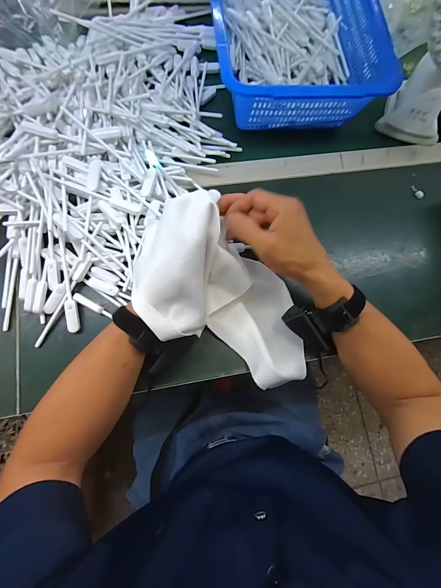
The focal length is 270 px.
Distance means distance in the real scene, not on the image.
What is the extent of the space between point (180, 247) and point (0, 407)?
309 millimetres

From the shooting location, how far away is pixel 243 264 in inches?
15.82

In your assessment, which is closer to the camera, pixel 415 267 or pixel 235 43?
pixel 415 267

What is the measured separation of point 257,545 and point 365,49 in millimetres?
661

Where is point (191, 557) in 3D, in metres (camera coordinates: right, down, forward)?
(-0.022, 0.199, 0.201)

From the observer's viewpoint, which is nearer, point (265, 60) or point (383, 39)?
point (383, 39)

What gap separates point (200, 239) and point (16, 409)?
1.039 ft

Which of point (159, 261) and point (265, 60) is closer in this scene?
point (159, 261)

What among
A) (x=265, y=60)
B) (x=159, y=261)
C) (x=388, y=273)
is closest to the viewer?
(x=159, y=261)

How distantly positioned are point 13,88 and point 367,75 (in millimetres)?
555

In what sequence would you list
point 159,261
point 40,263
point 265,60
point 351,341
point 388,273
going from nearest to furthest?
point 159,261, point 351,341, point 40,263, point 388,273, point 265,60

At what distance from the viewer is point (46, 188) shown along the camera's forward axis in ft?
1.186

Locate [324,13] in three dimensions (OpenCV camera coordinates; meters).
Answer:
(0.190, -0.515, 0.489)

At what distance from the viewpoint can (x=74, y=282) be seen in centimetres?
36.7

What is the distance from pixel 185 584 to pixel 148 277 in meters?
0.248

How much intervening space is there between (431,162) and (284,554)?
0.580 metres

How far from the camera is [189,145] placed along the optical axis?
43.0cm

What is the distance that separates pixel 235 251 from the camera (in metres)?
0.399

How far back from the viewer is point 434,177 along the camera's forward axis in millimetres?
450

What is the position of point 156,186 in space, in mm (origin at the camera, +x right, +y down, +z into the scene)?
(-95, -161, 398)

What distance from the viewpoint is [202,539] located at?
21.5cm

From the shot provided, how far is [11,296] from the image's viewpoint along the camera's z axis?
367mm

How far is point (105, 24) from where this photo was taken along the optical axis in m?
0.431
